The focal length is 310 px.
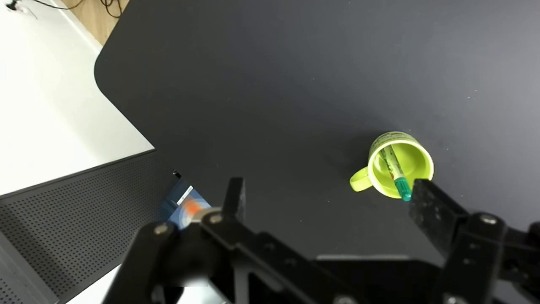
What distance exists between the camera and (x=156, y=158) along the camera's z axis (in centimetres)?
126.1

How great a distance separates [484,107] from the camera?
0.475 metres

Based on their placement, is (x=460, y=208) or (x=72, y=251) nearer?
(x=460, y=208)

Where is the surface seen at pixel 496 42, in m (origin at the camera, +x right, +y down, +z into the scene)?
(0.330, -0.162, 0.454)

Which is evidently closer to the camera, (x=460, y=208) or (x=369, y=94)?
(x=460, y=208)

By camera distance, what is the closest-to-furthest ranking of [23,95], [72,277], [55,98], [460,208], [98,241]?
[460,208] → [72,277] → [98,241] → [23,95] → [55,98]

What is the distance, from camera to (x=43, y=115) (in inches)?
41.60

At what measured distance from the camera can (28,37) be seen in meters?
1.233

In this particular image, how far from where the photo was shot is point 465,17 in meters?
0.459

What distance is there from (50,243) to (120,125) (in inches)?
24.04

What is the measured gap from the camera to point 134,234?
96.4cm

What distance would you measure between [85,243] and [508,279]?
3.147 feet

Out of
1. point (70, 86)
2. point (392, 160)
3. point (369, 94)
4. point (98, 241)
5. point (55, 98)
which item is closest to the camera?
point (392, 160)

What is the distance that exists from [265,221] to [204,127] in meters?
0.228

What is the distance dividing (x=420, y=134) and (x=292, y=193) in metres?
0.250

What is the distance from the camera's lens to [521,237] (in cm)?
11.2

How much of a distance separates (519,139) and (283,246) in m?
0.534

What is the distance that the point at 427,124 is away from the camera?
504 mm

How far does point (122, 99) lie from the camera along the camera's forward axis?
0.673 metres

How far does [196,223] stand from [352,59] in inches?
18.46

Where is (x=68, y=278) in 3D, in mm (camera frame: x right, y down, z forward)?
(-498, 306, 763)

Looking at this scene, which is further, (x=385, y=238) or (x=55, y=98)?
(x=55, y=98)

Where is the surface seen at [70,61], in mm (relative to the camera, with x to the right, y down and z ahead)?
(-857, -391, 1320)
